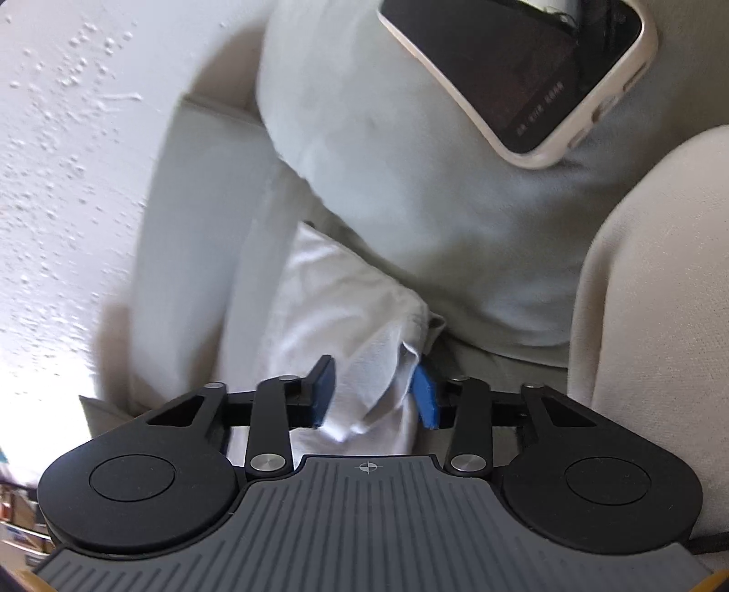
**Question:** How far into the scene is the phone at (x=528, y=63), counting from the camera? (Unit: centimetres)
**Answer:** 9cm.

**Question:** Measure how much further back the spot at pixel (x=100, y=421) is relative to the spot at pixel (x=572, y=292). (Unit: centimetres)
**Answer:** 64cm.

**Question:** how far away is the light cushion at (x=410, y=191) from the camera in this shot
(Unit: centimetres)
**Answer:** 18cm.

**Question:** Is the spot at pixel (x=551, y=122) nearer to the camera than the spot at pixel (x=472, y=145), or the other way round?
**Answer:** The spot at pixel (x=551, y=122).

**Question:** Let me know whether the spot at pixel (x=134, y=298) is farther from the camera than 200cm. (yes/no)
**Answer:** No.

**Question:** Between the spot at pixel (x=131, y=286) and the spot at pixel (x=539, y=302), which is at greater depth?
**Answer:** The spot at pixel (x=131, y=286).

